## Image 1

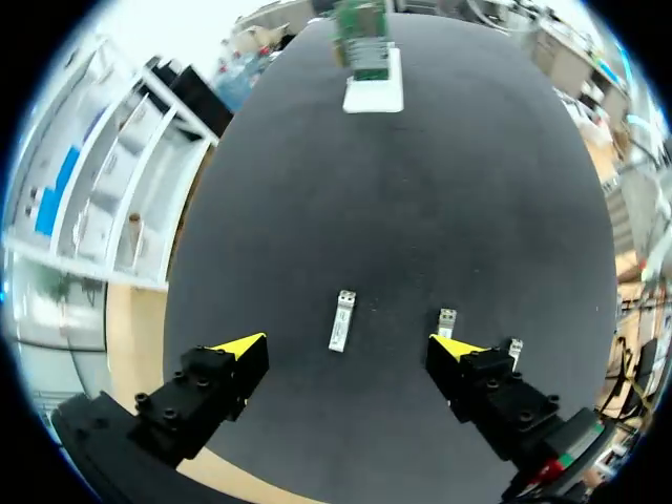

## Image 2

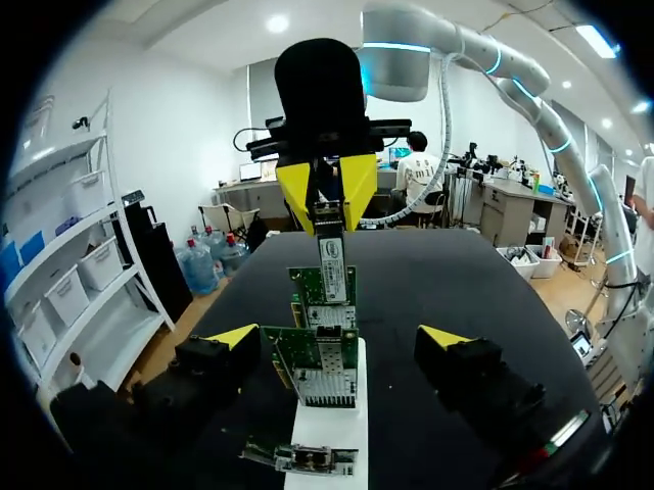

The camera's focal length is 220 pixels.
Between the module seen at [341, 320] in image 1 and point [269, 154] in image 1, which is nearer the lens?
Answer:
the module seen at [341, 320] in image 1
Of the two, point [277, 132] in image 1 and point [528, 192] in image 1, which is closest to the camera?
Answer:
point [528, 192] in image 1
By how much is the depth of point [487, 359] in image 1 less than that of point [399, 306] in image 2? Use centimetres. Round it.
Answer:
29 centimeters
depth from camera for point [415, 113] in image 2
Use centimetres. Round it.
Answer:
237 centimeters
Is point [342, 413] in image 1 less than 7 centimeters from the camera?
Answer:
no
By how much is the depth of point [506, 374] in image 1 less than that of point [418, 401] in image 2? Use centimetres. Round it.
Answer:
14 centimeters
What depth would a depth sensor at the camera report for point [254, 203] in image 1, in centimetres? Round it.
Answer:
25 centimeters
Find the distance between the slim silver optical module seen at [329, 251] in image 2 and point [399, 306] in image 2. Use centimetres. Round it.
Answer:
27 centimeters
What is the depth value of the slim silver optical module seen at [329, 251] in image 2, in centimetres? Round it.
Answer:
12 centimeters
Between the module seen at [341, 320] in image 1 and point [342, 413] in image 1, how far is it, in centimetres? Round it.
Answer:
9 centimeters
